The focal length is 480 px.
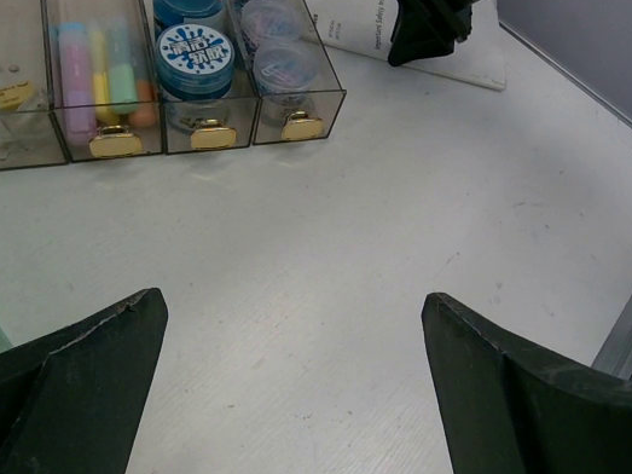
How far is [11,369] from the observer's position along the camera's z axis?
82mm

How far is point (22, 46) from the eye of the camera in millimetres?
444

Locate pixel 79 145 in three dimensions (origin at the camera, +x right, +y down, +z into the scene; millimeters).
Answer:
(-193, -74, 383)

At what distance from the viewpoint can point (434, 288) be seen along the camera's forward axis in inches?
16.80

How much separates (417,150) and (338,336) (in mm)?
224

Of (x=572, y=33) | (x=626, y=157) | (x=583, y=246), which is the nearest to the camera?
(x=583, y=246)

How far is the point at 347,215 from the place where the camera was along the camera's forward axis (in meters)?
0.442

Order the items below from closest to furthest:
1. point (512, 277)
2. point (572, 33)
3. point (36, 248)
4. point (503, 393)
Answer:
1. point (503, 393)
2. point (36, 248)
3. point (512, 277)
4. point (572, 33)

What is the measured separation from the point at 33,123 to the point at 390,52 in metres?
0.368

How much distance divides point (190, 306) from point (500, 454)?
309 millimetres

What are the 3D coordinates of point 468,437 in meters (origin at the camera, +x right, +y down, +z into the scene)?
(0.035, 0.046, 0.108)

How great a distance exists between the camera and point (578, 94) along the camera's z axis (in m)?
0.608

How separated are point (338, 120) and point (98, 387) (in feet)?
1.395

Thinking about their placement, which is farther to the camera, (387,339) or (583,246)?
(583,246)

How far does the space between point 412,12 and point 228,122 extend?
0.747 ft

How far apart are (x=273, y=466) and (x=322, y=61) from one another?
350 mm

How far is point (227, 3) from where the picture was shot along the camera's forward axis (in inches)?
17.53

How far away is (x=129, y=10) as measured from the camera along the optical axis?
497 mm

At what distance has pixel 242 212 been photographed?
417mm

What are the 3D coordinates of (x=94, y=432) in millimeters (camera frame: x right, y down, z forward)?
(-49, 43, 102)

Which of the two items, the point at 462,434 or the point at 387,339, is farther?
the point at 387,339

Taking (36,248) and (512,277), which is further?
(512,277)

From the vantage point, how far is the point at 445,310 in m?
0.127
